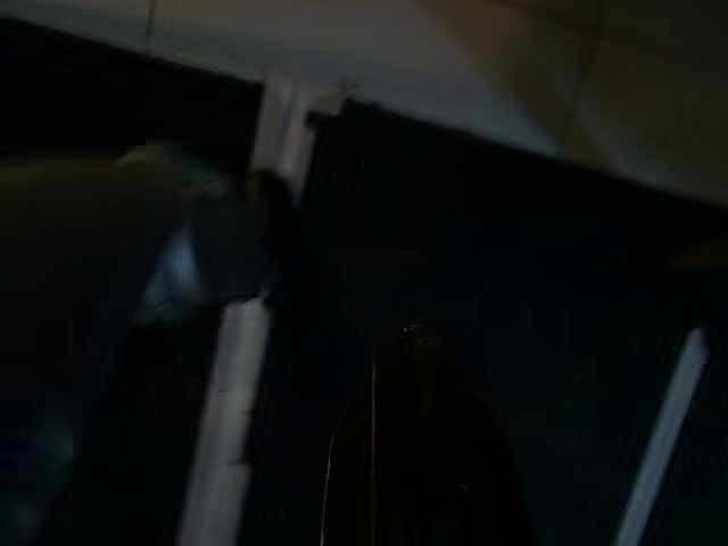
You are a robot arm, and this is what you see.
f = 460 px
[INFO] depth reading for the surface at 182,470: 26 inches
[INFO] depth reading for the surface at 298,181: 24 inches
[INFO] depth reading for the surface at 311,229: 24 inches
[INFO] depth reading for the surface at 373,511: 3 inches
